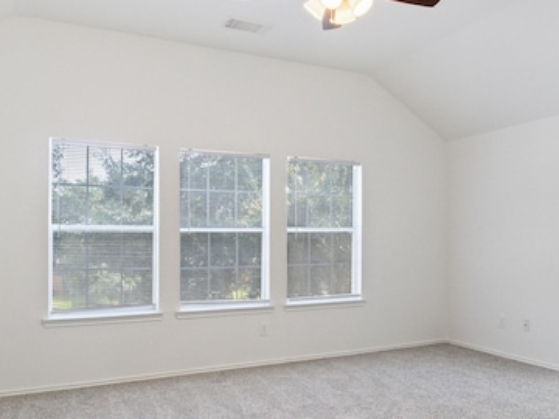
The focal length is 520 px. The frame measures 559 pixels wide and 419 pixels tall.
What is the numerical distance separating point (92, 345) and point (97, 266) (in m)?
0.68

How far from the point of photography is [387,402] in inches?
150

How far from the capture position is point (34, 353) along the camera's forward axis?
13.9 ft

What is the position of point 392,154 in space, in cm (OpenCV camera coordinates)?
(128, -61, 584)

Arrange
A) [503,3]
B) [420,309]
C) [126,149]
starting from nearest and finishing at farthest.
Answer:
1. [503,3]
2. [126,149]
3. [420,309]

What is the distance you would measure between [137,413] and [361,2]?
310 cm

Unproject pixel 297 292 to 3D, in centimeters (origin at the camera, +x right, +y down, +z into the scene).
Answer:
(19, 87, 529)

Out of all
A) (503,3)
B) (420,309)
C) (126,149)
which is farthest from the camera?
(420,309)

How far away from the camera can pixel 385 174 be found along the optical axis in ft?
19.0

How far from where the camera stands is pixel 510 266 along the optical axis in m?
5.29

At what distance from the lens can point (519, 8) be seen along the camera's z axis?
12.9 ft

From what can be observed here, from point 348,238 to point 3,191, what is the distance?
327 centimetres

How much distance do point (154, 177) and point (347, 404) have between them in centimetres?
260

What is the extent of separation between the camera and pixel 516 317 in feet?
17.0

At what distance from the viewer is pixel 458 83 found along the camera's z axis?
16.8 feet

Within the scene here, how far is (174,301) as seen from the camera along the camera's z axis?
4.71 metres

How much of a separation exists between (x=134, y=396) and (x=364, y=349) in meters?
2.52

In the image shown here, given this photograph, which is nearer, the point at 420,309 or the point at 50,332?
the point at 50,332

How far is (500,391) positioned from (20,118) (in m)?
4.48

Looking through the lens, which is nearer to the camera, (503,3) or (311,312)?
(503,3)

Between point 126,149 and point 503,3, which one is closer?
point 503,3

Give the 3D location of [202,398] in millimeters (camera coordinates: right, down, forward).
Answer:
(-601, 1489, 3999)

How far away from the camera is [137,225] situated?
471 centimetres
